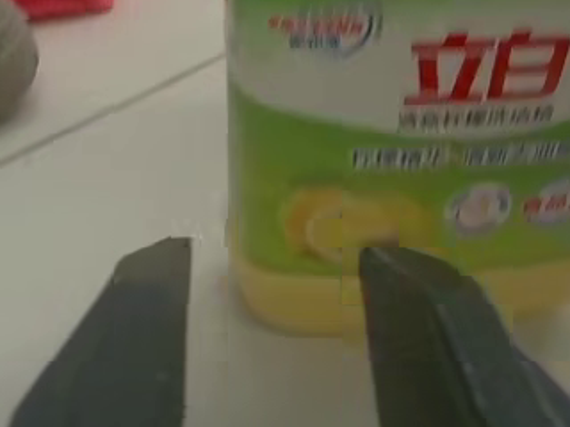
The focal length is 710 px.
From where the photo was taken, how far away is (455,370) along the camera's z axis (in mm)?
67

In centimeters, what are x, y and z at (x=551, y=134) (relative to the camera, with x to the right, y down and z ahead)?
(6.8, -2.0, 18.5)

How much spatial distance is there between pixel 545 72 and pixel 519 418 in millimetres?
130

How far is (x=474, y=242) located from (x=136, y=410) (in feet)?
0.519

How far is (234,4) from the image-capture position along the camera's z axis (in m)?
0.167

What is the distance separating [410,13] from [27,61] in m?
0.213

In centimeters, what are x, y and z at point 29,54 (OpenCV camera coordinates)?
(-11.8, -7.4, 31.6)

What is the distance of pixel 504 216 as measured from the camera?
0.200 meters

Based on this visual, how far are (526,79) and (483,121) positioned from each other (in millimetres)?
14

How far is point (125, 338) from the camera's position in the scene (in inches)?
2.72

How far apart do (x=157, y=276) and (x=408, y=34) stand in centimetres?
10.6

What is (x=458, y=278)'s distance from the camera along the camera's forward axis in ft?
0.265

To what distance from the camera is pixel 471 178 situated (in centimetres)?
19.2

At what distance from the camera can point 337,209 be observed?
7.65 inches

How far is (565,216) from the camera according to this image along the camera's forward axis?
20.2cm

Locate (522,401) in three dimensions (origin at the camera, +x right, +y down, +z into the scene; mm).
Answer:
(21, 17, 64)

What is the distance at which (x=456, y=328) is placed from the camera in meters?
0.071
